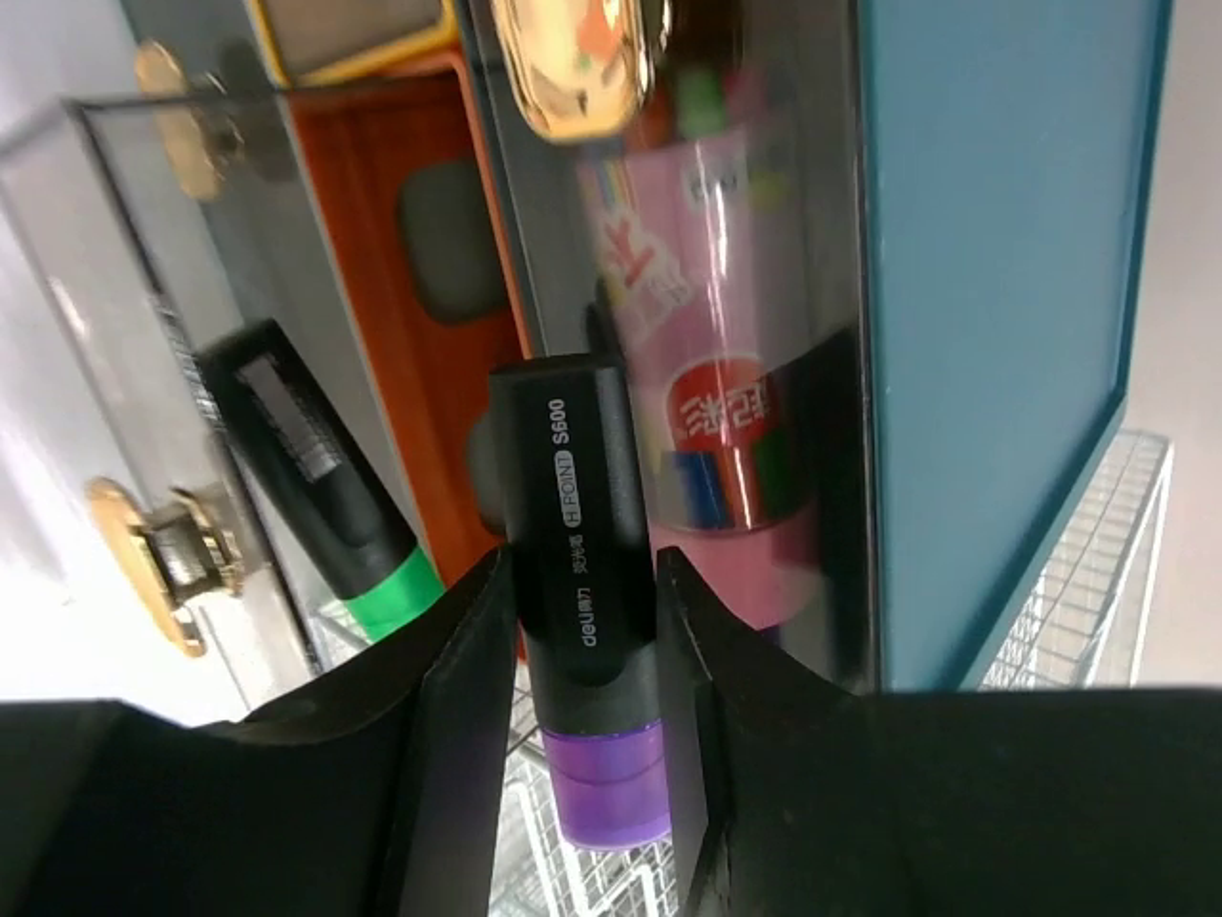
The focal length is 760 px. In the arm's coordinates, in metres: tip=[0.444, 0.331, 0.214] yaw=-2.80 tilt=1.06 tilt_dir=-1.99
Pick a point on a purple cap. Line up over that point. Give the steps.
Purple cap: at (610, 786)
Where the gripper would land: (373, 505)
Gap right in the image ≈ -0.013 m (as if seen from straight overhead; perspective puts the point's pixel right of the landing spot)
Gap up in the image ≈ -0.037 m
Image right, in the arm's axes = (cos(yaw), sin(yaw)) = (cos(-2.80), sin(-2.80)) = (-0.942, -0.335)
Image up, in the arm's axes = (-sin(yaw), cos(yaw)) = (0.335, -0.942)
Move = gap right × image right + gap up × image up = -0.013 × (-0.942, -0.335) + (-0.037) × (0.335, -0.942) = (0.000, 0.039) m
New position = tip + move = (0.444, 0.331) + (0.000, 0.039) = (0.444, 0.370) m
Distance to move = √(0.000² + 0.039²) = 0.039 m
Lined up already (within 0.02 m)? 0.039 ≥ 0.02, so no
